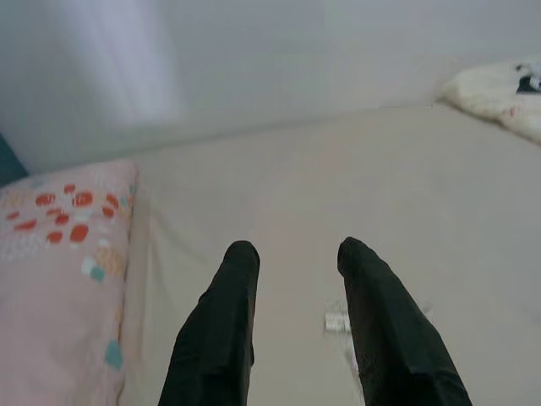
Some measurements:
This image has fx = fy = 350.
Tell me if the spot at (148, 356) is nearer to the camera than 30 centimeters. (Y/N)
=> N.
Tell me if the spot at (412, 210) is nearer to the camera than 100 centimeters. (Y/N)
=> Y.
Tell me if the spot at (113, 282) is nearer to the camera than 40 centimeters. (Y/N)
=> N.
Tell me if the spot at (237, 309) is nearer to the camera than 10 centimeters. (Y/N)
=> Y.
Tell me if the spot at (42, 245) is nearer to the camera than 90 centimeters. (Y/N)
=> Y.
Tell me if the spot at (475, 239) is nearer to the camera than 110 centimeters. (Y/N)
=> Y.
